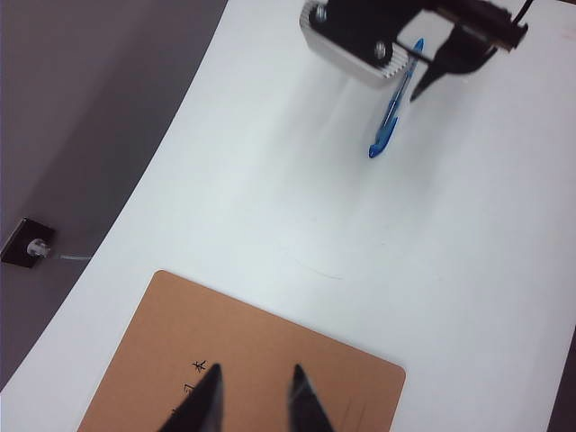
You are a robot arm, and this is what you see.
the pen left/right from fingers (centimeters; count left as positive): -10
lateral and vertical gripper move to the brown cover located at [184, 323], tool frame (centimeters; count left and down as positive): [10, 20]
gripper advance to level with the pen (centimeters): 35
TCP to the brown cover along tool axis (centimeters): 22
